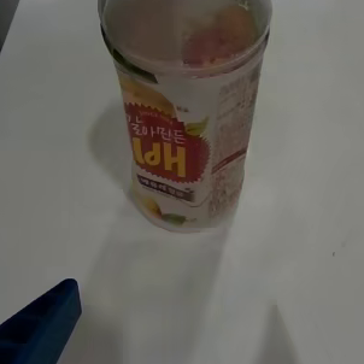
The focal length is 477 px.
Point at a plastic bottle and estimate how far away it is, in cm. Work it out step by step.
Location: (186, 56)
Edge pixels: (103, 37), (270, 3)
Size in pixels = √((270 - 103)² + (37 - 3)²) = 170 px
Actual size ≈ 6.2 cm
Depth = focal length × actual size / size in pixels = 477 × 6.2 / 170 = 17.4 cm
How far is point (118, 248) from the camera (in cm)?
27.3
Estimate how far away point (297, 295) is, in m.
0.271
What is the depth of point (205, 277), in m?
0.270
